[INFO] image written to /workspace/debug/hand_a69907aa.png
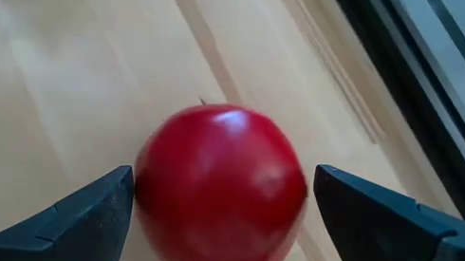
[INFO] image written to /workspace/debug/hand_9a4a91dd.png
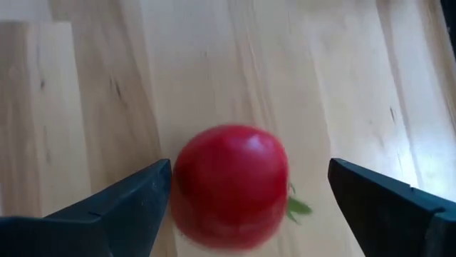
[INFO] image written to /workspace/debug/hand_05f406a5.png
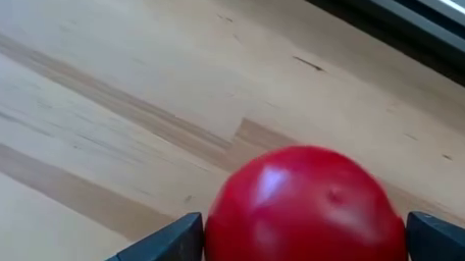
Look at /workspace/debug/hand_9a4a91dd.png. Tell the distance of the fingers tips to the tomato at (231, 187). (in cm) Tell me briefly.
Close to 1.4 cm.
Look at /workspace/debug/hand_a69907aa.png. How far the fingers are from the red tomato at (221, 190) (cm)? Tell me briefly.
1.1 cm away.
